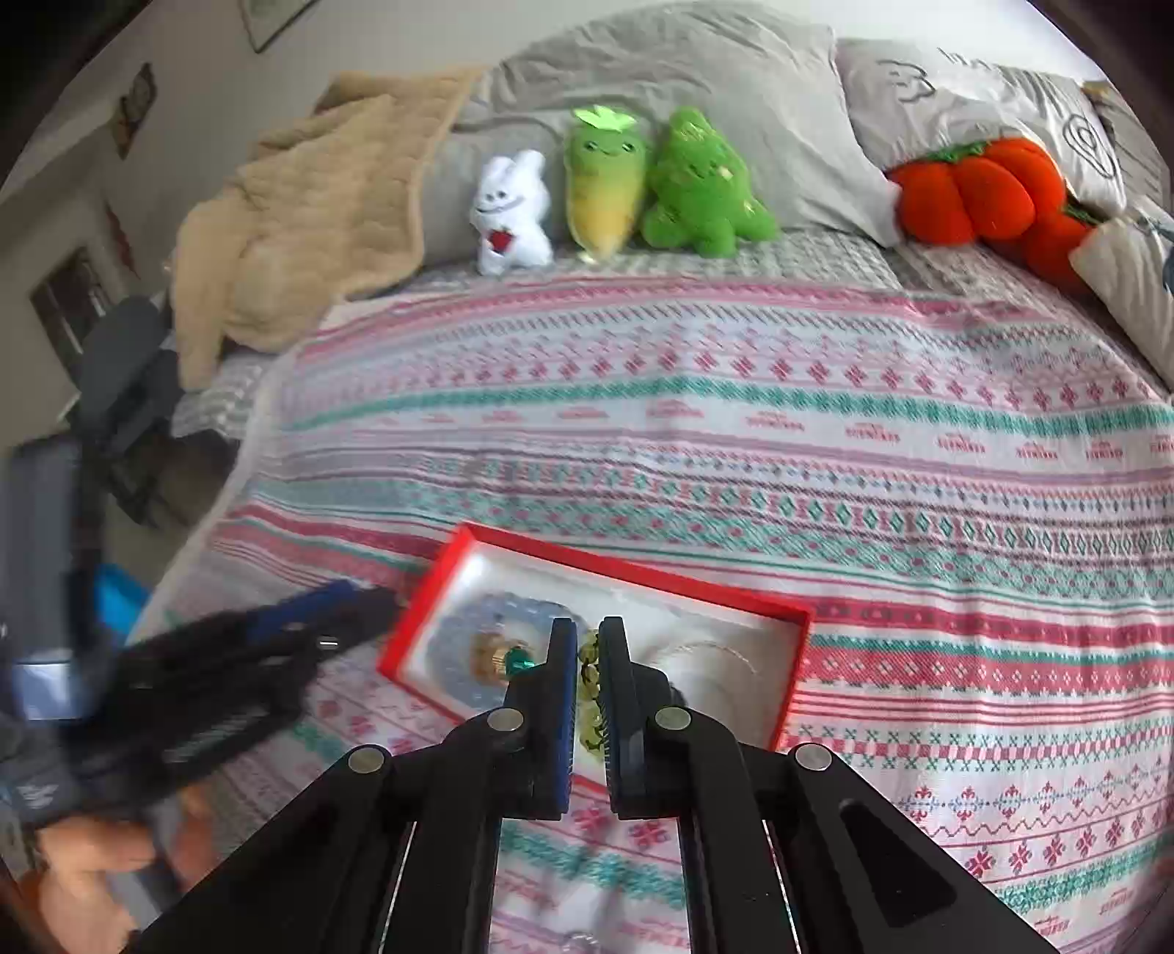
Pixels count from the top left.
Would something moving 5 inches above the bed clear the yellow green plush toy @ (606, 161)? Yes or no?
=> No.
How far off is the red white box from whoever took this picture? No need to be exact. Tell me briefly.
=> It's roughly 7 inches from the lens.
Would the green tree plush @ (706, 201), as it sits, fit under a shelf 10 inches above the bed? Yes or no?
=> Yes.
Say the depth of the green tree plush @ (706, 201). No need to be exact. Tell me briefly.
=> Around 16 inches.
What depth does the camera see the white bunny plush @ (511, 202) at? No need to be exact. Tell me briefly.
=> Maybe 19 inches.
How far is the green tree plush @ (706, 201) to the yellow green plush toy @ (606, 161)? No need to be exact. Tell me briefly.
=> Approximately 5 inches.
